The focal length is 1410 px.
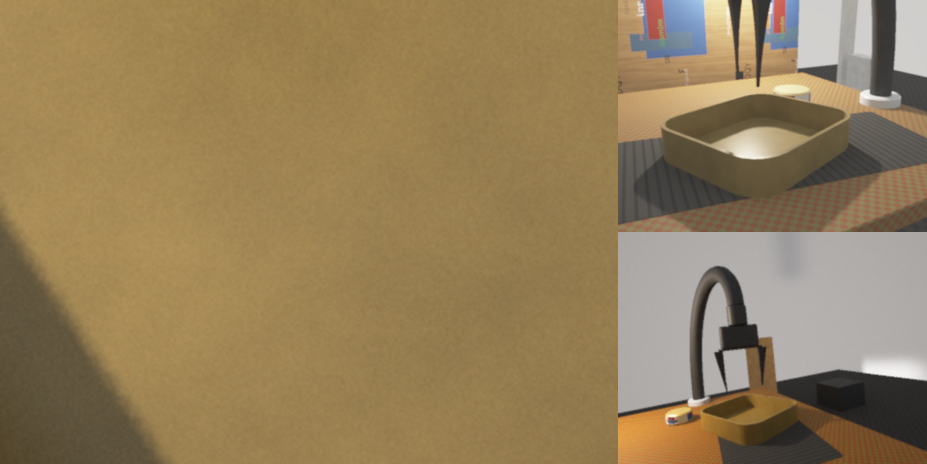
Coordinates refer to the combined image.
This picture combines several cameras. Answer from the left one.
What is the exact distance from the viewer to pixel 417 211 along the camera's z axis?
10.48 inches

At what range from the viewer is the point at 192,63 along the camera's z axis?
0.259 metres

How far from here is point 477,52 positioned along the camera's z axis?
25.9 cm

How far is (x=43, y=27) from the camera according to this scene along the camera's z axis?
0.843 ft

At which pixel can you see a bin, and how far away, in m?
(301, 91), 0.261 m

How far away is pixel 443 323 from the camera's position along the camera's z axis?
0.271 metres
